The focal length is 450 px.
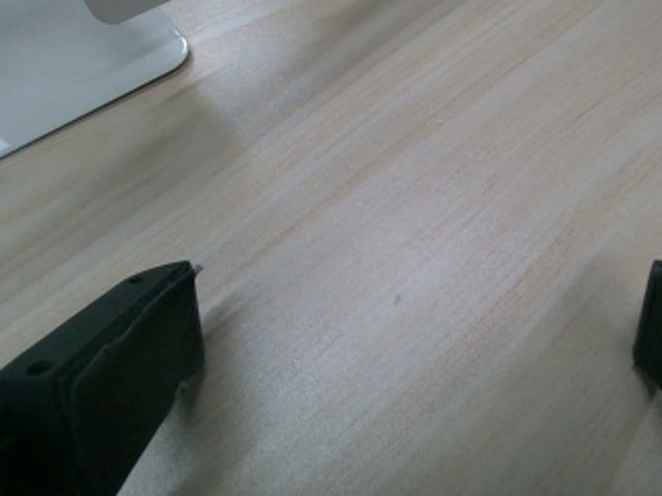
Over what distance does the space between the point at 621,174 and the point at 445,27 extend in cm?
7.3

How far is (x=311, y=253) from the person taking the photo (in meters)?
0.111

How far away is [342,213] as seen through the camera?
0.380 ft

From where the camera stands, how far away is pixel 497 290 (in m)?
0.103

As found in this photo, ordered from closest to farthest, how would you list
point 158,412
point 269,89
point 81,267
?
1. point 158,412
2. point 81,267
3. point 269,89

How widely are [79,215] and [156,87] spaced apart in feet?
0.150

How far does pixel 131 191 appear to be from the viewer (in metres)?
0.124

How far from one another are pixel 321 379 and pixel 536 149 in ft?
0.277

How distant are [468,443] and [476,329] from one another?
24 mm

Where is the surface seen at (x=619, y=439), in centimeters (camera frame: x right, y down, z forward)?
(5.9, 4.0, 8.7)

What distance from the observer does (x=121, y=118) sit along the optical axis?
13.5 centimetres

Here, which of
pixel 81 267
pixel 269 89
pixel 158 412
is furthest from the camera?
pixel 269 89

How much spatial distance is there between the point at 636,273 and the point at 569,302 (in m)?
0.019

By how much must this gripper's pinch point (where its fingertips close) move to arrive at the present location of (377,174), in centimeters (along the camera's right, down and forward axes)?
(-0.8, -2.7, 0.8)

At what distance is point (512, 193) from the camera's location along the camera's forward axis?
115 millimetres

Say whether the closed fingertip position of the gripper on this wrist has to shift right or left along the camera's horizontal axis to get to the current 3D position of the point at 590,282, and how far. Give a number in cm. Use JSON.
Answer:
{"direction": "right", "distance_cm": 4.2}

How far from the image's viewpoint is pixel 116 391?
0.208ft

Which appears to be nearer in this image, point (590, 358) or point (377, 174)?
point (590, 358)

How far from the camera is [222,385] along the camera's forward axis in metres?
0.099

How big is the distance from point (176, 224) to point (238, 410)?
5.0cm

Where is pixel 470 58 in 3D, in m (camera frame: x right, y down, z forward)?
(0.044, -0.060, 0.137)

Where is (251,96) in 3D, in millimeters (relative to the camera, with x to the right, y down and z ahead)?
(-23, -45, 136)

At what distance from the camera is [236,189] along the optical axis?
12.2cm

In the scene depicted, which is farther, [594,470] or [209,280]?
[209,280]

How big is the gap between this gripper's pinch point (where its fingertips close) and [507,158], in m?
0.044

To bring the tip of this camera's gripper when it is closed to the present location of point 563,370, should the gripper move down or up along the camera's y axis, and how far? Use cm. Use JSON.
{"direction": "down", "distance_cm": 1.9}

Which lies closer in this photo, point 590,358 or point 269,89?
point 590,358
